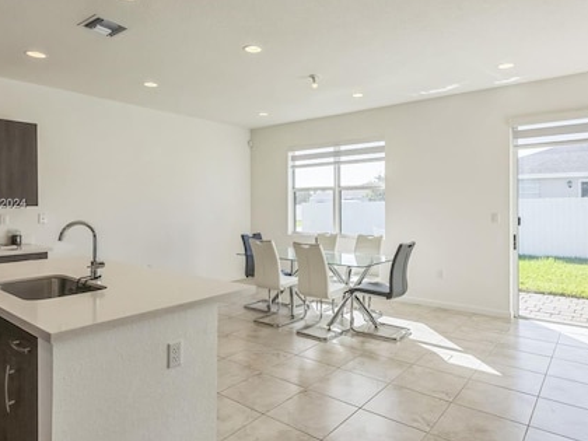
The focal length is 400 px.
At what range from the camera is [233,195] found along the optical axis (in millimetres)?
6991

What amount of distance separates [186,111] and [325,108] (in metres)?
2.00

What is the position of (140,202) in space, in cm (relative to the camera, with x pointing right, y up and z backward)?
(-211, 26, -554)

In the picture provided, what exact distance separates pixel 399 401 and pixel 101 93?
4.56 metres

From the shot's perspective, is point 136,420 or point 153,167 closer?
point 136,420

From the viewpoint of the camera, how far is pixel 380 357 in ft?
11.8

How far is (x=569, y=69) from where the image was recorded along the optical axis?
13.2 ft

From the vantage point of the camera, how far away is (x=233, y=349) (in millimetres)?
3785

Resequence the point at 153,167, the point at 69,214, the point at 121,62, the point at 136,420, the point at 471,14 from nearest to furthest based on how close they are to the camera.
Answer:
the point at 136,420
the point at 471,14
the point at 121,62
the point at 69,214
the point at 153,167

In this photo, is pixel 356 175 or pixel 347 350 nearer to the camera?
pixel 347 350

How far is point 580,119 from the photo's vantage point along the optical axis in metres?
4.26

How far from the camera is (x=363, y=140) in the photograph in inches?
232

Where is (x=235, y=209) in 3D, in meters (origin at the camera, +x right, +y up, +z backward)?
(-1.02, 0.21, -7.06)

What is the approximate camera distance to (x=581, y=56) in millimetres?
3654

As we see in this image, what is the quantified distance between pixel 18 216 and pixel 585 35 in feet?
18.5

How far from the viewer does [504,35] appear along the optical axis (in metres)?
3.13

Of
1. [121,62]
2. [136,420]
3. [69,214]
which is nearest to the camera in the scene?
[136,420]

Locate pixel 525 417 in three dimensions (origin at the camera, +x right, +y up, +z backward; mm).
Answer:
(1459, -1238, -2584)

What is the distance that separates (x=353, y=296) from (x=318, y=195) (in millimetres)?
2532

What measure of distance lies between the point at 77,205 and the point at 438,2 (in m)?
4.40

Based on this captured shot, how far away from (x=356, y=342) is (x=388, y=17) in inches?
115

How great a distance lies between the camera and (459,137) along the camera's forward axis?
4.99 metres

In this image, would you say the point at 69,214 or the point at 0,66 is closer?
the point at 0,66
